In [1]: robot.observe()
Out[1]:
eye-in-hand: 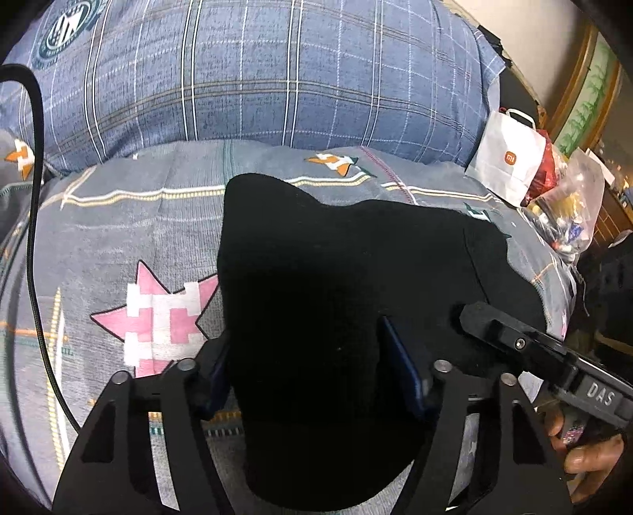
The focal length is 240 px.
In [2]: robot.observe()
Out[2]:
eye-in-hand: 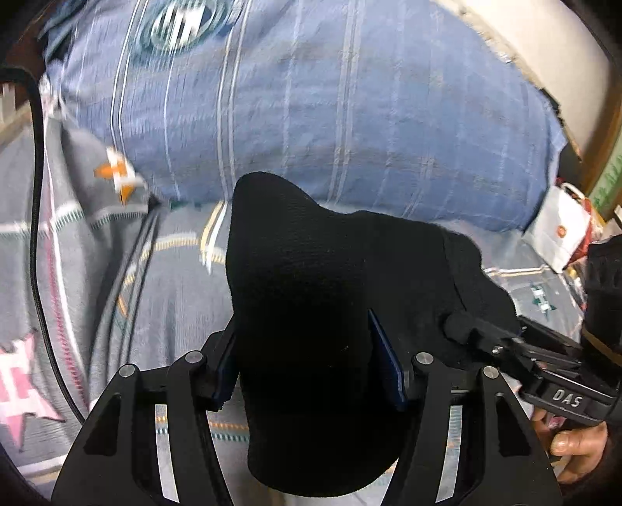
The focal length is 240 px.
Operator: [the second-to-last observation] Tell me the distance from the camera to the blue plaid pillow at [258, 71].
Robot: 273 mm
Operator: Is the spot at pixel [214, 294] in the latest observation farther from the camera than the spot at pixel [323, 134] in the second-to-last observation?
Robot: No
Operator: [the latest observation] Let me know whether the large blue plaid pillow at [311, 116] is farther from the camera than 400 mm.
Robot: No
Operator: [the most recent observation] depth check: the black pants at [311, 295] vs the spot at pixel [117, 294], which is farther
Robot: The spot at pixel [117, 294]
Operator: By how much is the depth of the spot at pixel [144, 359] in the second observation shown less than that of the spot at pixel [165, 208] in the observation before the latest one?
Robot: 38 mm
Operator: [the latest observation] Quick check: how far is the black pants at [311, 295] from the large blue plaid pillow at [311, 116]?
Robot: 272 mm
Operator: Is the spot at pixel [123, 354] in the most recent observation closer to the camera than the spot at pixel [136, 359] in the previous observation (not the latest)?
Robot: No
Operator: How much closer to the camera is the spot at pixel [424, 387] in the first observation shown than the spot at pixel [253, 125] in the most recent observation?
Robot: 204 mm
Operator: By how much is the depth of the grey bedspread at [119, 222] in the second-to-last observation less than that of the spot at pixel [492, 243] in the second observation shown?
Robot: 236 mm
